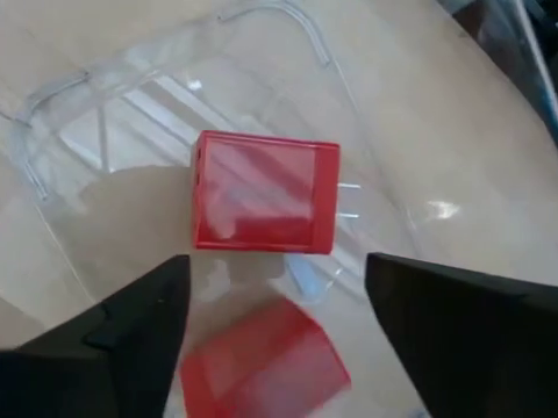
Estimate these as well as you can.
Operator: Distance, the spot at pixel 121,173 to the spot at pixel 360,163 (inches)? Answer in a sentence.
Robot: The distance of the spot at pixel 121,173 from the spot at pixel 360,163 is about 4.5 inches.
Operator: The spot at pixel 514,253 is less than 5 inches from camera, true? Write 1 for yes and 0 for no.
Robot: 0
Operator: Calculate the distance from the spot at pixel 494,247 to the spot at pixel 234,139. In inches, please. Answer in a sentence.
Robot: The distance from the spot at pixel 494,247 to the spot at pixel 234,139 is 6.5 inches.
Operator: Distance between the spot at pixel 514,253 and the spot at pixel 492,48 please
In inches, please. Answer in a sentence.
Robot: The 3D distance between the spot at pixel 514,253 and the spot at pixel 492,48 comes to 4.5 inches.
